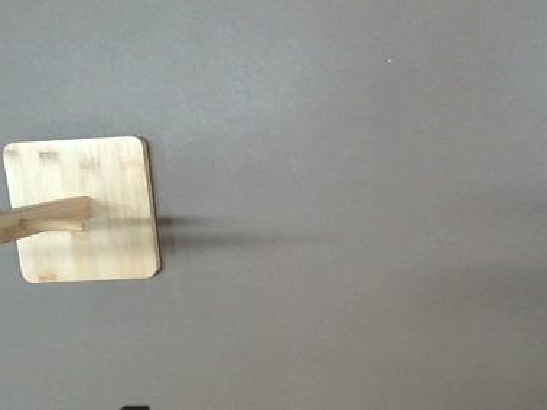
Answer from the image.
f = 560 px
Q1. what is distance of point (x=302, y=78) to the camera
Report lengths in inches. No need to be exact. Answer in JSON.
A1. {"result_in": 24}

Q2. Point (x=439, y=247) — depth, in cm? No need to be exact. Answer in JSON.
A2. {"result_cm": 61}

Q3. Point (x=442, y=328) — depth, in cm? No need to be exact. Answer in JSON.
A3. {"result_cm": 62}

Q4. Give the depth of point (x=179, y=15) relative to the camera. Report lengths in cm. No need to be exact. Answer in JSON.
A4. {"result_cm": 63}

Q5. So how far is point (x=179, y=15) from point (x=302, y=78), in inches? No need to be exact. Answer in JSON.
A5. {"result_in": 6}

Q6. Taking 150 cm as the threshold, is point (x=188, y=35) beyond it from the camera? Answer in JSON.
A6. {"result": false}

